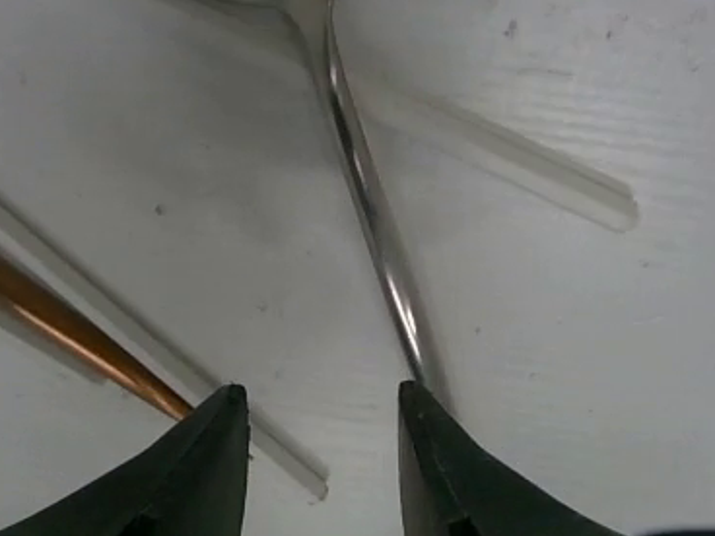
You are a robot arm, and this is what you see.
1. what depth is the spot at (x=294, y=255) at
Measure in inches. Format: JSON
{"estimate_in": 6.8}
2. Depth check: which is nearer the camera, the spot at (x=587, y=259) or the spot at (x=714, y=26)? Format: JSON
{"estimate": "spot at (x=714, y=26)"}
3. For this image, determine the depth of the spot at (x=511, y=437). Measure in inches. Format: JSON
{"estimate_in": 8.3}
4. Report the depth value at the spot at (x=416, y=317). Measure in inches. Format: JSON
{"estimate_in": 7.3}
